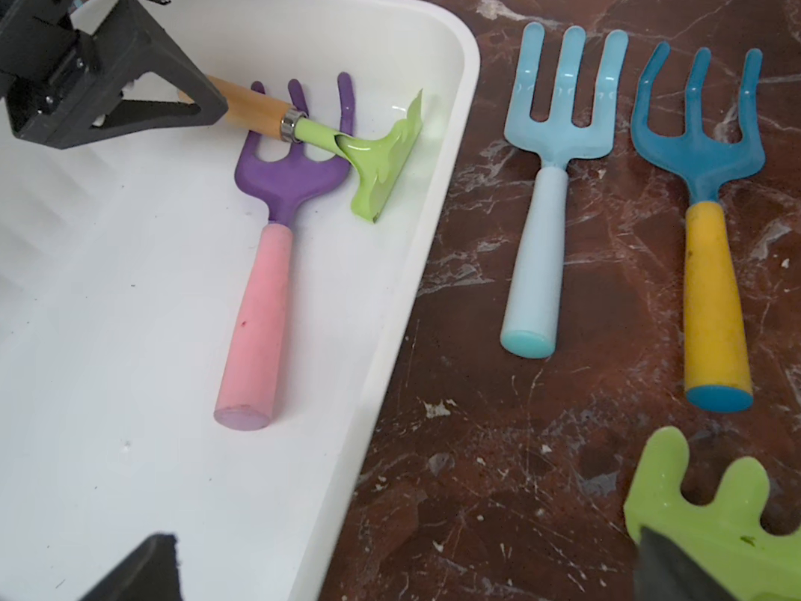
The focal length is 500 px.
**If I want a cropped picture showing the yellow handle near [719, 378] without the light-blue hand fork near [560, 141], should I cut from the right or left side?
[A] right
[B] left**
[B] left

**To pan the camera from the yellow handle toward the light-blue hand fork near [560, 141], which way should it turn, right or left?
[A] left
[B] right**
[A] left

**With the gripper at the image centre, which of its sides is less likely to bump the blue hand fork near [710, 162], left or right?
[A] left
[B] right**
[A] left

**Where should a robot be, left or right of the blue hand fork near [710, 162], to pull it away from the side edge of the picture it's nearest?
[A] left
[B] right**
[A] left

